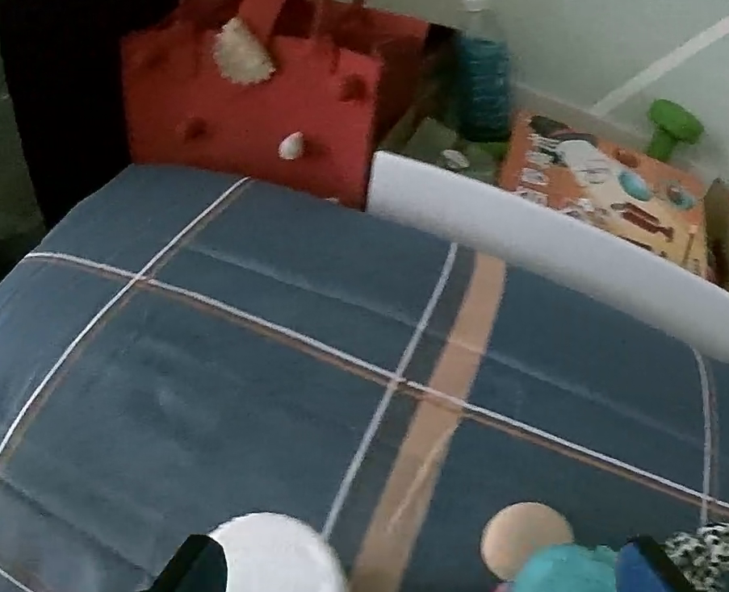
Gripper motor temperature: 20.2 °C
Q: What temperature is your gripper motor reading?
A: My gripper motor is reading 20.2 °C.
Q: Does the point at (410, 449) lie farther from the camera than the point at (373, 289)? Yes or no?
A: no
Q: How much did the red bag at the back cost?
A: I can't tell what the red bag cost from what I see.
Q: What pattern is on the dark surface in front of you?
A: Crossing white and tan lines
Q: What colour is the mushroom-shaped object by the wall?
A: The mushroom-shaped object by the wall is green.
